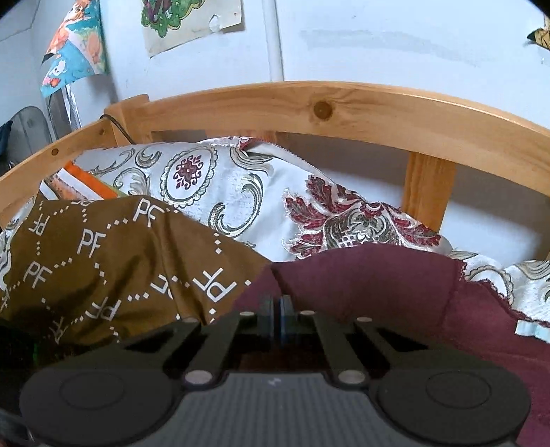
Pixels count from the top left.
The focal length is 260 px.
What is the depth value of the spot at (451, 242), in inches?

approximately 8.9 inches

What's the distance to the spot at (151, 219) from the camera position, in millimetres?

approximately 222 millimetres

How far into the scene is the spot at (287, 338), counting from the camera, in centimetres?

approximately 9.3 centimetres

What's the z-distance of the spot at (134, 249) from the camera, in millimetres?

approximately 208 millimetres

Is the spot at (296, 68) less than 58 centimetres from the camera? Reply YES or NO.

YES

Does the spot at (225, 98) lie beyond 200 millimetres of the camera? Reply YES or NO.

YES

